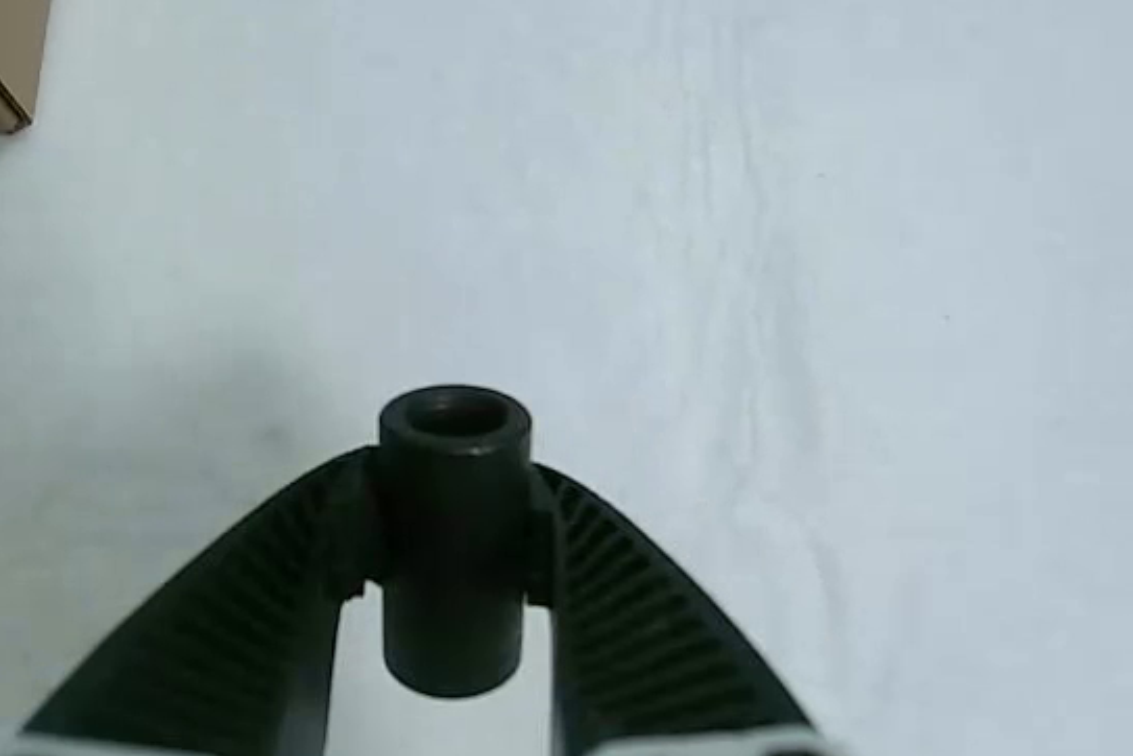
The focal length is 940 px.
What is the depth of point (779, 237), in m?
0.197
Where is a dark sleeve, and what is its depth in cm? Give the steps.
Pixel: (457, 548)
Endpoints: (456, 384), (469, 695)
Apparent span = sqrt((469 - 456)^2 + (695 - 384)^2) = 311 px
Physical span ≈ 4.4 cm
Depth = focal length * physical span / apparent span = 940 * 4.4 / 311 = 13.3 cm
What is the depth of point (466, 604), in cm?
12.7
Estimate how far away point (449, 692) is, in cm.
13.3
